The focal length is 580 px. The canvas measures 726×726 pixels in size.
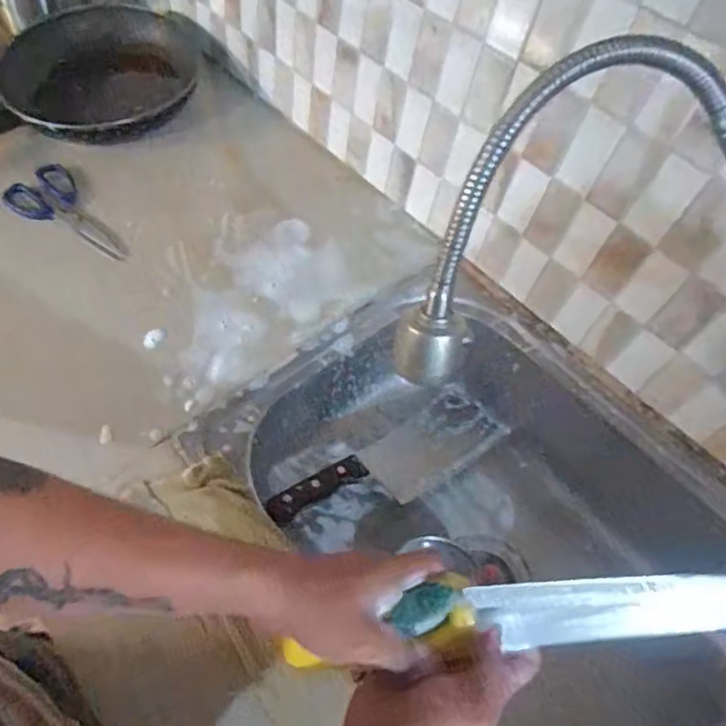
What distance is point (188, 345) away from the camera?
62.6 cm

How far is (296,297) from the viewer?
2.212ft

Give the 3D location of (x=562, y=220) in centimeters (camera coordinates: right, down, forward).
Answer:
(18.7, -13.6, 61.2)

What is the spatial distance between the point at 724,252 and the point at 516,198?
195 mm

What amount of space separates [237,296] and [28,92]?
0.534 m

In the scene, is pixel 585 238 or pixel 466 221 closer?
pixel 466 221

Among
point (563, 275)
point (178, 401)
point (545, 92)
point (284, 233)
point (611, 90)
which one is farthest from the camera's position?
point (284, 233)

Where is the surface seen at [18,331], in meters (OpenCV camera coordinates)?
(-0.499, -0.045, 0.776)

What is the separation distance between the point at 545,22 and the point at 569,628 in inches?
18.69

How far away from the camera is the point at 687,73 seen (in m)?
0.375

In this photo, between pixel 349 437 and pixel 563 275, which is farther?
pixel 349 437

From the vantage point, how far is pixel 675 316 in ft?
1.888

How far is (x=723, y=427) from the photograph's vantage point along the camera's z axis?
0.603 meters

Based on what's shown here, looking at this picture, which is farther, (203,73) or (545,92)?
(203,73)

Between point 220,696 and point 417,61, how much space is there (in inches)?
24.77

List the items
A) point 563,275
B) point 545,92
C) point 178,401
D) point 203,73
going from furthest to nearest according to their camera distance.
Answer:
point 203,73 > point 563,275 > point 178,401 > point 545,92

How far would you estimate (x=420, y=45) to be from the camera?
2.022 ft

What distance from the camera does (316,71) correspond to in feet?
2.391

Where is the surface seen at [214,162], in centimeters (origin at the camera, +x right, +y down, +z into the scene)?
(-21.3, -27.7, 80.4)

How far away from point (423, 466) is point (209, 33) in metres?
0.696

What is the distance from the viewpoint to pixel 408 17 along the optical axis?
61.1cm

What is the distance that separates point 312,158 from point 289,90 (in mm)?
93

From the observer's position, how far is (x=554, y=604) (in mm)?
401
